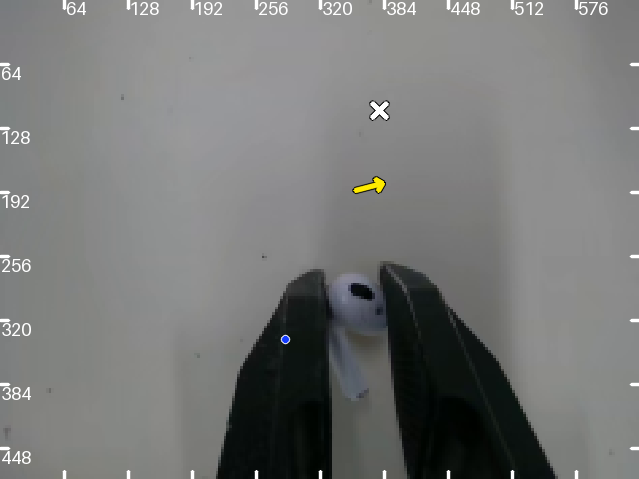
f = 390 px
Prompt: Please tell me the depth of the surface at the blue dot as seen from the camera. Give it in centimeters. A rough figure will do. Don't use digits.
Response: Seven centimetres.

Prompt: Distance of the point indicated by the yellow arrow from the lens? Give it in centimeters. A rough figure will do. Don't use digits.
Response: Eleven centimetres.

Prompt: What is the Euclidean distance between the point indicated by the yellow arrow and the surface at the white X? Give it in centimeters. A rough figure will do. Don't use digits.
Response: Two centimetres.

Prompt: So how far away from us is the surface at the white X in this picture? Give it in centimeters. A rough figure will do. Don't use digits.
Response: Eleven centimetres.

